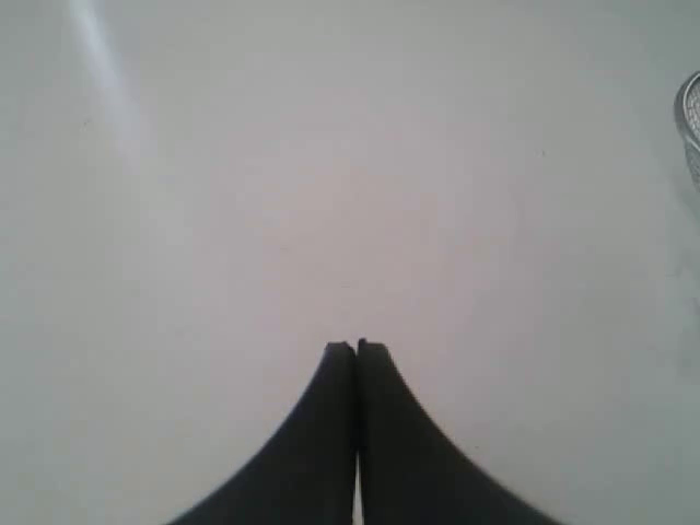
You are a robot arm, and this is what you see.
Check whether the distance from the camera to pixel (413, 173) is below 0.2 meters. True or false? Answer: false
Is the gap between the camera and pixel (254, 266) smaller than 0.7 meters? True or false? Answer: true
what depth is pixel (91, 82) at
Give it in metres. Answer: 0.494
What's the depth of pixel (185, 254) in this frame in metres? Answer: 0.324
